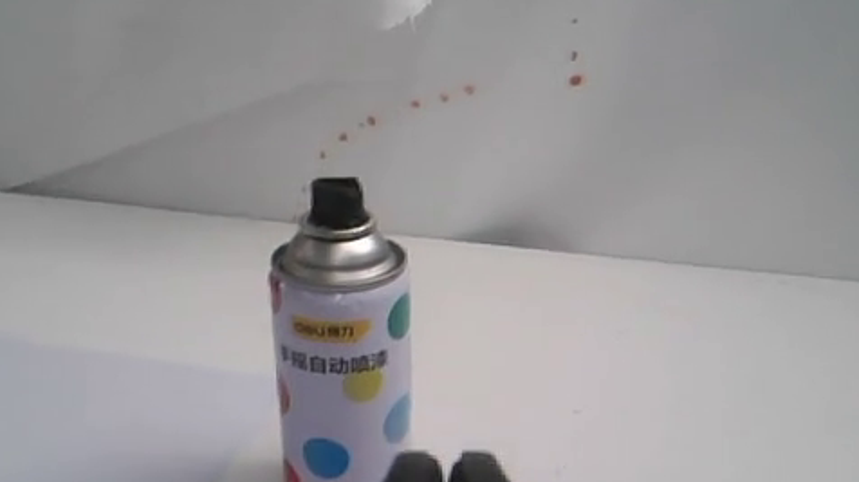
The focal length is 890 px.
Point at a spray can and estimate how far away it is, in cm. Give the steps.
Location: (338, 278)
Edge pixels: (277, 362), (408, 352)
Size in the image = sqrt((408 - 277)^2 + (362 - 352)^2) = 131 px
True size: about 5.7 cm
Distance = focal length * true size / size in the image = 890 * 5.7 / 131 = 38.7 cm
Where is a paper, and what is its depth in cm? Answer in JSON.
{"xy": [26, 472], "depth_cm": 45.4}
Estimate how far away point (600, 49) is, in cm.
63.5
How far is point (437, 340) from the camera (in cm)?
58.4
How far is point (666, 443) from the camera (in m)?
0.485
